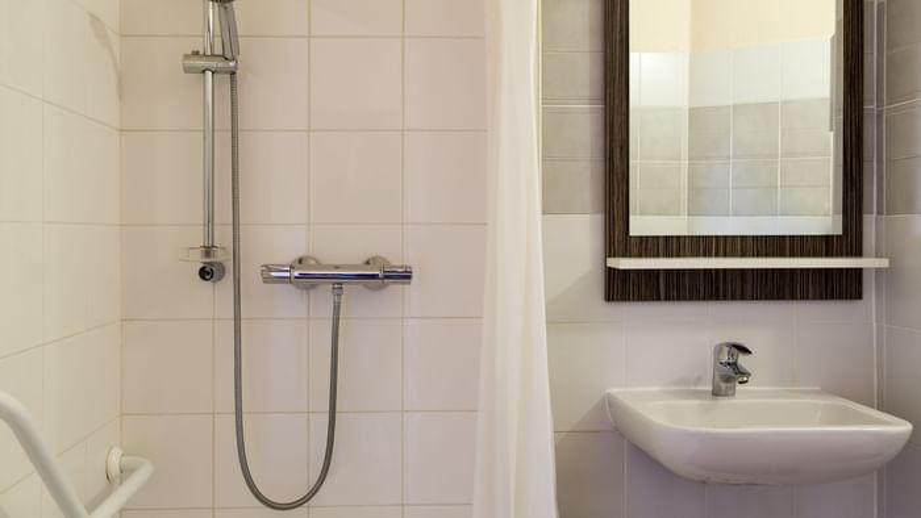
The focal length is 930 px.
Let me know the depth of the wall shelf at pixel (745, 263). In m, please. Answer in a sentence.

The wall shelf at pixel (745, 263) sits about 2.00 m away.

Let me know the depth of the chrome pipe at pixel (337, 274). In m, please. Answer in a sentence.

The chrome pipe at pixel (337, 274) sits about 1.91 m away.

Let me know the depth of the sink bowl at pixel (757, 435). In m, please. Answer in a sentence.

The sink bowl at pixel (757, 435) sits about 1.81 m away.

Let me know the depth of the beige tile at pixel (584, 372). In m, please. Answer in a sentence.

The beige tile at pixel (584, 372) sits about 2.12 m away.

